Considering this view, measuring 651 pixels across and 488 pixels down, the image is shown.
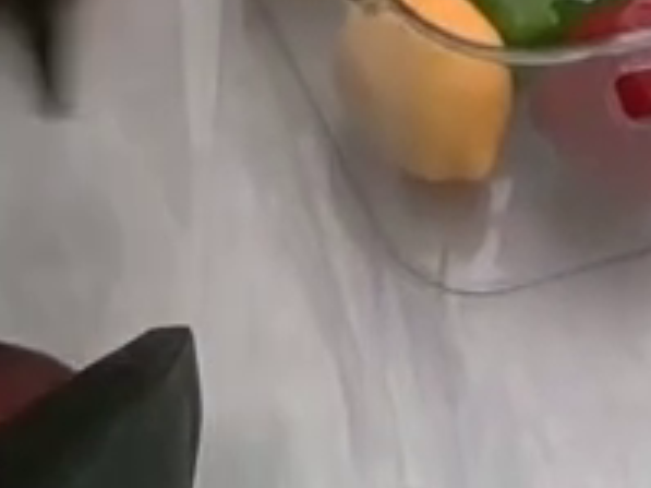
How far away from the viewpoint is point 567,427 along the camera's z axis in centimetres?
30.4

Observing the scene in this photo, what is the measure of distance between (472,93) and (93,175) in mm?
145

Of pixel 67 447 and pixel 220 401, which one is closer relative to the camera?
pixel 67 447

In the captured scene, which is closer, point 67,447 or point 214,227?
point 67,447

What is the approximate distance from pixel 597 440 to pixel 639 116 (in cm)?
9.2

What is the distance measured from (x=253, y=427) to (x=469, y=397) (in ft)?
0.204

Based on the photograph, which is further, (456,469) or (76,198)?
(76,198)

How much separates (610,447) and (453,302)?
6.5cm

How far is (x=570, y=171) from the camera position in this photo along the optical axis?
307 millimetres

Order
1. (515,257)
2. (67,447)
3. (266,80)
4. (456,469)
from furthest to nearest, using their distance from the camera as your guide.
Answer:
(266,80) → (515,257) → (456,469) → (67,447)

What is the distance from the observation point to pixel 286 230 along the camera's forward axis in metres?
0.349

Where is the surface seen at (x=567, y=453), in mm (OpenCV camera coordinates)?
(68, 58, 298)

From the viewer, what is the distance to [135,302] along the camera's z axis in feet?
1.078

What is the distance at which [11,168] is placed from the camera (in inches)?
14.37

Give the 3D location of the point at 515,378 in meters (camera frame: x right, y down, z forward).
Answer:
(0.056, 0.039, 0.314)

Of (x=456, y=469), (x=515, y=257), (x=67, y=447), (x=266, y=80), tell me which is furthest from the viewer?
(x=266, y=80)

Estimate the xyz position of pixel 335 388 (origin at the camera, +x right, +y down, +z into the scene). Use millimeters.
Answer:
(3, 41, 311)

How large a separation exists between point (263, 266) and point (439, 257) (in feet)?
0.183

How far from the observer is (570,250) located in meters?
0.341

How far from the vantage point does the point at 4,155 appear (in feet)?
1.209

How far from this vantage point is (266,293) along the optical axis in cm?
33.2

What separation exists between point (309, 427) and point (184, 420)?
0.662ft

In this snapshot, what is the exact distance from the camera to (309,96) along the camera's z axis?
38.9cm
